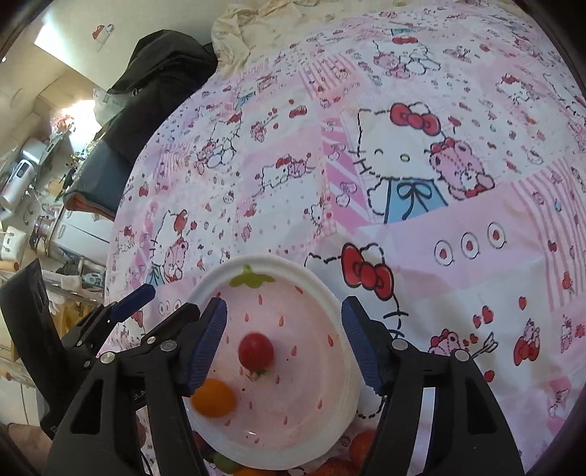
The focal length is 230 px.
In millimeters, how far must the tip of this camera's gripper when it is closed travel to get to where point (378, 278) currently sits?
67

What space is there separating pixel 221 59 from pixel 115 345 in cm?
111.8

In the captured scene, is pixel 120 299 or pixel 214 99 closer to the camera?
pixel 120 299

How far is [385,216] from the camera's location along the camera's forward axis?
15.6cm

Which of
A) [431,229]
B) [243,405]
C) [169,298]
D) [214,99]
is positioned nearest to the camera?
[431,229]

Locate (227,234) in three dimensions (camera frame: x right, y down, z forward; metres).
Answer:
(-0.062, -0.009, 0.246)

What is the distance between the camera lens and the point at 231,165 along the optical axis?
0.301 m

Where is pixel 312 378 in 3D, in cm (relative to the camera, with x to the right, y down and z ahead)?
(2.3, 10.7, 15.6)

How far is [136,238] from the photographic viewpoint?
342 millimetres

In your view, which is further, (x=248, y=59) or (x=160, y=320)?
(x=248, y=59)

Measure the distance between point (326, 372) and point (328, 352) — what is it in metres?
0.017

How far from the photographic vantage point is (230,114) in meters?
0.374

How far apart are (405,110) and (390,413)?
0.240 m

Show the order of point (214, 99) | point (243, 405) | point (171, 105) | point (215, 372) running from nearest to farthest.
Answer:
point (243, 405), point (215, 372), point (214, 99), point (171, 105)

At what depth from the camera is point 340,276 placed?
165 mm

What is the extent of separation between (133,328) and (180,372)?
1.003 feet

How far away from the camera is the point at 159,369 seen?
0.191ft

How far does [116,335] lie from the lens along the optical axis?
0.308 metres

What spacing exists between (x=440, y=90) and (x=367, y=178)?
14.8 cm

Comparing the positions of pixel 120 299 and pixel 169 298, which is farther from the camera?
pixel 120 299

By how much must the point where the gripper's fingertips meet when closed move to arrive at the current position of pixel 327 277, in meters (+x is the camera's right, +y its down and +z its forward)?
(0.033, -0.010, 0.041)

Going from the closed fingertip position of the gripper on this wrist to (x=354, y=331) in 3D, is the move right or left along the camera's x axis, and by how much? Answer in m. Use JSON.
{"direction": "right", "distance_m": 0.029}

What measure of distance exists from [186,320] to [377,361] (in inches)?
5.32

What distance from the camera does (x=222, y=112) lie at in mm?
403

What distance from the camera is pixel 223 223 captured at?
0.846ft

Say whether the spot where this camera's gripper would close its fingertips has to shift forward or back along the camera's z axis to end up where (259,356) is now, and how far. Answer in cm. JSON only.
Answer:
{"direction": "forward", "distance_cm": 4.1}

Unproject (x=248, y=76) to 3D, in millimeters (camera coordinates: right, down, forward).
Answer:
(-94, -439, 469)
